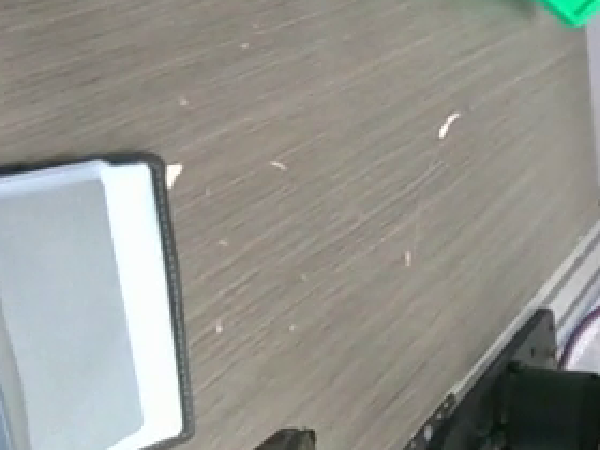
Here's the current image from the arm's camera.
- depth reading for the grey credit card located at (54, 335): 28.9 centimeters
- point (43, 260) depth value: 28.6 centimeters
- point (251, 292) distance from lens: 38.9 centimeters
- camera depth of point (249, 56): 38.8 centimeters
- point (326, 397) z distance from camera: 43.5 centimeters
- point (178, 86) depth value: 35.4 centimeters
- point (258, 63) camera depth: 39.3 centimeters
